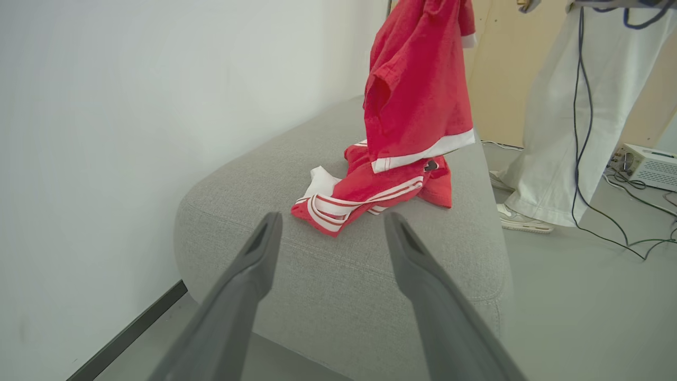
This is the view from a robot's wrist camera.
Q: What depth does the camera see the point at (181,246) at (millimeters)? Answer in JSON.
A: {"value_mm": 422}
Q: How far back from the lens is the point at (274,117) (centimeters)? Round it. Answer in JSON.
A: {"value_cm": 79}
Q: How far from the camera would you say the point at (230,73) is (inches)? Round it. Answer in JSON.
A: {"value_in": 22}
